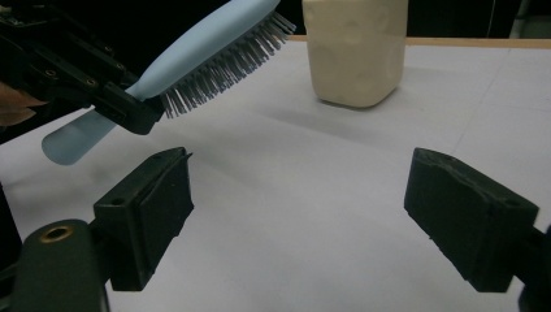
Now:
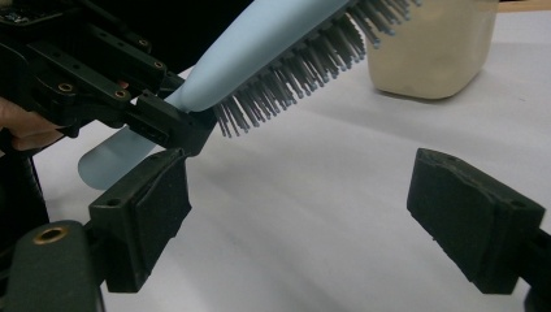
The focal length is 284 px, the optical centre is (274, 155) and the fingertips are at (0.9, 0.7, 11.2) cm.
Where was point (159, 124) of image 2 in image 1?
[119, 106]
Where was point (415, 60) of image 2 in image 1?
[344, 74]
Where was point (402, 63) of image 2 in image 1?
[334, 76]
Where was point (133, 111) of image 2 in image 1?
[99, 95]
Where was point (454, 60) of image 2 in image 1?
[373, 76]
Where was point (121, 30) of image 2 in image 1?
[91, 38]
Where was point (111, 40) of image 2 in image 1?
[83, 45]
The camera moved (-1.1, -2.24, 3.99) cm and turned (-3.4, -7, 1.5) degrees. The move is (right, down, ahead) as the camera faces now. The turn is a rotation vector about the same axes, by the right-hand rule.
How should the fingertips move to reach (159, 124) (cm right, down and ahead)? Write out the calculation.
Same point in image 1: (119, 106)
Lens distortion: small
Without the rotation = (119, 106) rotated by (3.4, 7, -1.5) degrees = (159, 95)
Shift in y = 95 - 124 = -29 px
Pixels from centre = 95 - 155 = -60 px
Depth = (focal length · move down - pixels from centre · move ahead) / shift = (284 · (-2.24) - (-60) · 3.99) / (-29) = (-636.16 - (-239.4)) / (-29) = -396.76 / (-29) = 13.7 cm
Right of the camera = (x - centre x) · depth / focal length = (159 - 274) · 13.7 / 284 = -5.5 cm
Down from the camera = (y - centre y) · depth / focal length = (124 - 155) · 13.7 / 284 = -1.5 cm
From the fingertips = (right, down, depth) - fingertips = (-5.5, -1.5, 13.7) - (0.9, 0.7, 11.2) = (-6.4, -2.2, 2.5) cm
Would the fingertips close on that exact spot? no
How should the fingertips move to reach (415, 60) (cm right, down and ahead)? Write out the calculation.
Same point in image 1: (344, 74)
Lens distortion: small
Without the rotation = (344, 74) rotated by (3.4, 7, -1.5) degrees = (381, 49)
Shift in x = 381 - 415 = -34 px
Pixels from centre = 381 - 274 = 107 px
Depth = (focal length · move right - pixels from centre · move ahead) / shift = (284 · (-1.1) - 107 · 3.99) / (-34) = (-312.4 - 426.93) / (-34) = -739.33 / (-34) = 21.7 cm
Right of the camera = (x - centre x) · depth / focal length = (415 - 274) · 21.7 / 284 = 10.8 cm
Down from the camera = (y - centre y) · depth / focal length = (60 - 155) · 21.7 / 284 = -7.3 cm
From the fingertips = (right, down, depth) - fingertips = (10.8, -7.3, 21.7) - (0.9, 0.7, 11.2) = (9.9, -8.0, 10.5) cm
Would the fingertips close on that exact spot? no
